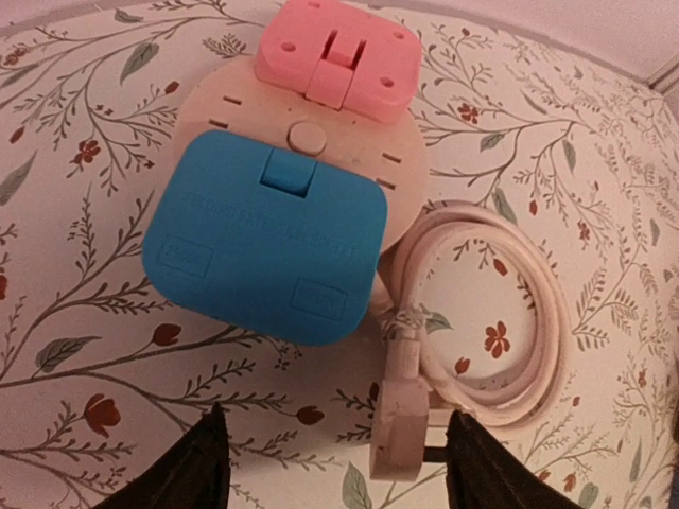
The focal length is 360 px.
Input: the depth at the point at <636, 126>?
A. 0.474 m
B. 0.278 m
C. 0.810 m
Output: B
Input: the depth at the point at <246, 313>?
A. 0.095 m
B. 0.174 m
Output: A
Input: the depth at the point at <337, 215>?
A. 0.103 m
B. 0.022 m
C. 0.048 m
D. 0.225 m
Output: A
Input: the depth at the point at <178, 126>?
A. 0.119 m
B. 0.183 m
Output: A
Input: the depth at the point at <293, 353>?
A. 0.360 m
B. 0.218 m
C. 0.132 m
D. 0.080 m
Output: C
